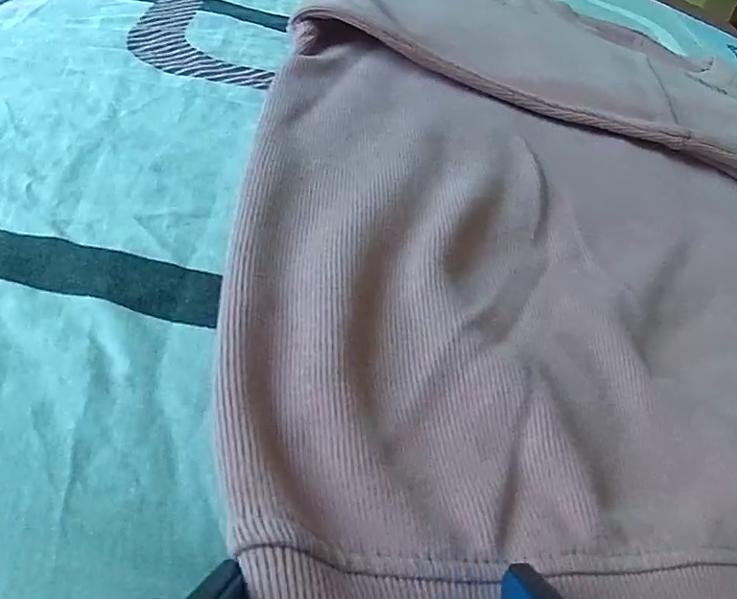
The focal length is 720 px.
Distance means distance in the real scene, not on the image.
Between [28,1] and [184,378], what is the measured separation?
271 millimetres

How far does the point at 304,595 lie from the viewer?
134 mm

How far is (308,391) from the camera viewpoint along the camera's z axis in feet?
0.57

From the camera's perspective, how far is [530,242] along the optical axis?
257mm

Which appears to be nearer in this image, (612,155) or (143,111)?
(143,111)

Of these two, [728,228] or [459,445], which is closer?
[459,445]

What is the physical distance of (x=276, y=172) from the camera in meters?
0.24

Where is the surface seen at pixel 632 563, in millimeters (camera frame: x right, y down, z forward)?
(67, 65, 163)

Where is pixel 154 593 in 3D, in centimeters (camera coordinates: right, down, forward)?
(-4.4, 5.9, 13.2)

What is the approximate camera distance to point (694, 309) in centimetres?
25.7

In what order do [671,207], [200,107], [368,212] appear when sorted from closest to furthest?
1. [368,212]
2. [200,107]
3. [671,207]

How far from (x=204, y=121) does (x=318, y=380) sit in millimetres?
139

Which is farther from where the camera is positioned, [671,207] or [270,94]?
[671,207]

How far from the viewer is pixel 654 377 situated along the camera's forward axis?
0.717 ft

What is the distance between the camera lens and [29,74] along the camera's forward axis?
0.27 meters

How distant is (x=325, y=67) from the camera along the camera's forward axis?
12.62 inches

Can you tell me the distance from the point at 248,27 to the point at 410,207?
0.17 metres

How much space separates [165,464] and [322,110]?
0.18 metres

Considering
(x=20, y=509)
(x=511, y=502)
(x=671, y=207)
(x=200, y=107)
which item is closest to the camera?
(x=20, y=509)

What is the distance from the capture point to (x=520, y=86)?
37.0 centimetres

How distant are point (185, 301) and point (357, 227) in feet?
0.21

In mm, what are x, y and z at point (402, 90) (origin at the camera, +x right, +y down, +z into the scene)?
(15, -98, 324)

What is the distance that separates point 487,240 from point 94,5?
24.4 centimetres
